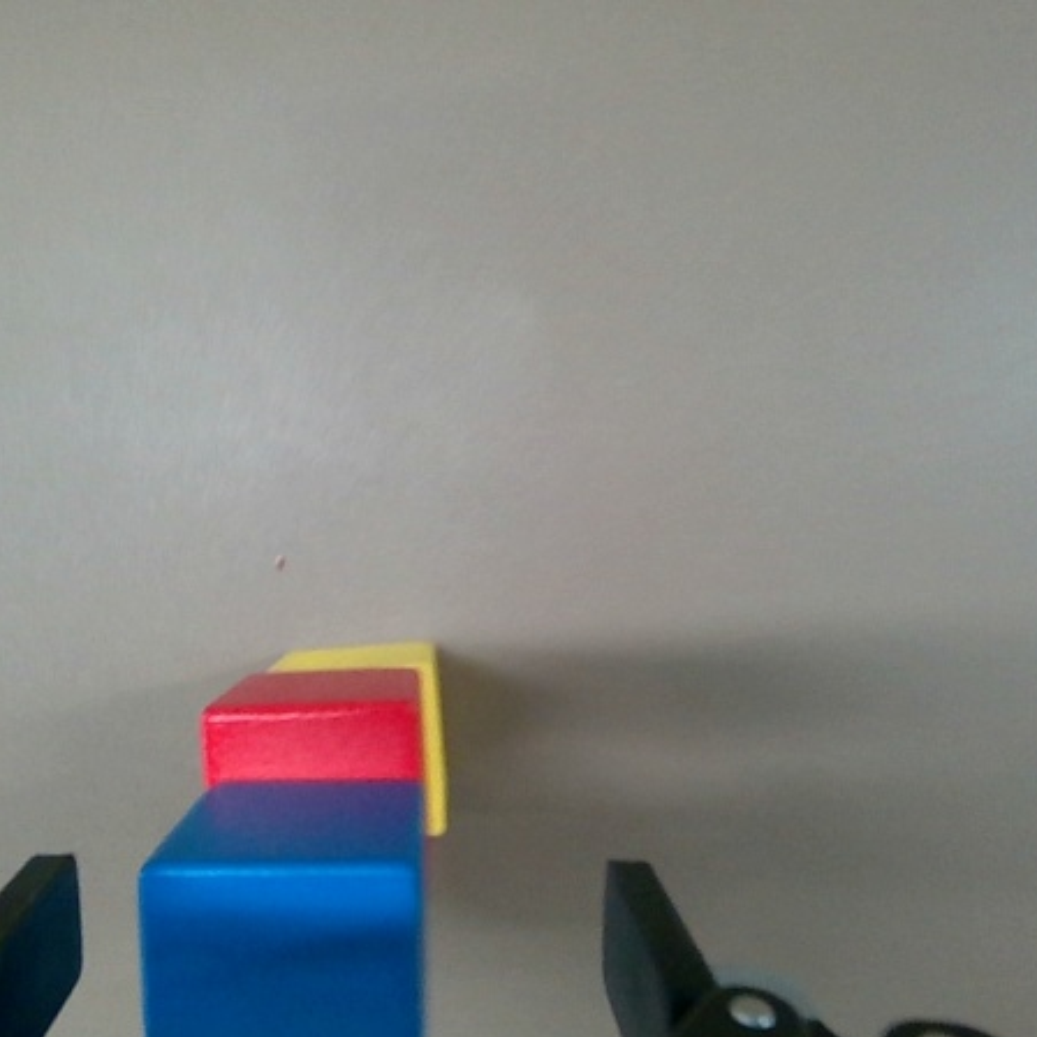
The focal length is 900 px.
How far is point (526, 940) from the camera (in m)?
0.301
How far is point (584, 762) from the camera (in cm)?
29.8
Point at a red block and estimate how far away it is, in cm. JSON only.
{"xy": [283, 723], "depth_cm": 20.4}
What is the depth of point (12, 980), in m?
0.124
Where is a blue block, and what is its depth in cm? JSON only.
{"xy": [278, 896], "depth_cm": 15.3}
